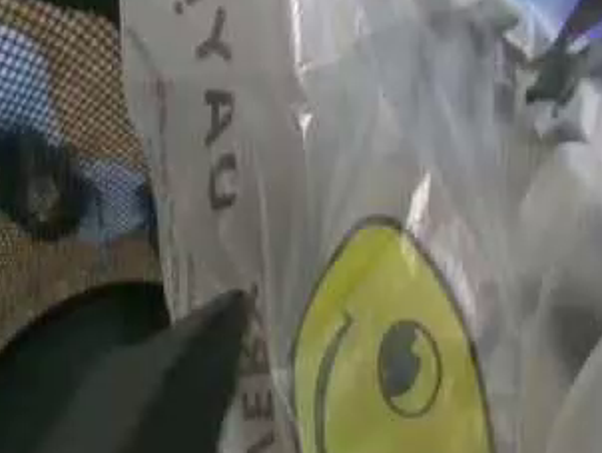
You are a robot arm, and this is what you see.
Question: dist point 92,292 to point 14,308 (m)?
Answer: 0.044

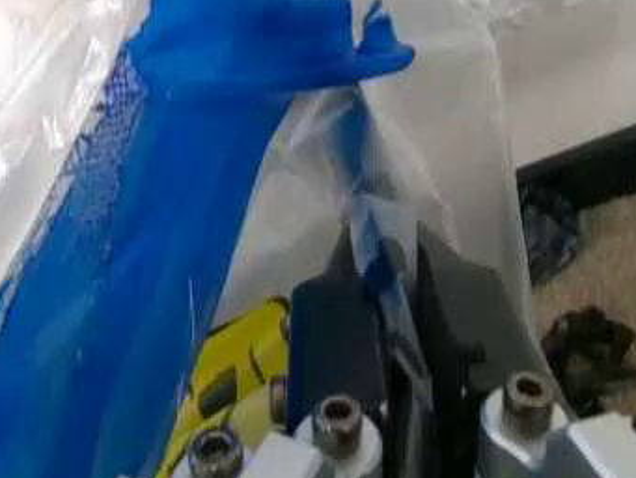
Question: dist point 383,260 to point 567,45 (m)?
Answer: 0.365

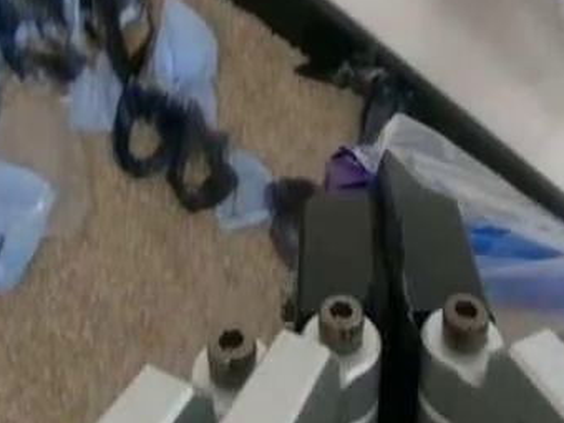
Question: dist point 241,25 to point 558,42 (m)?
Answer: 0.252

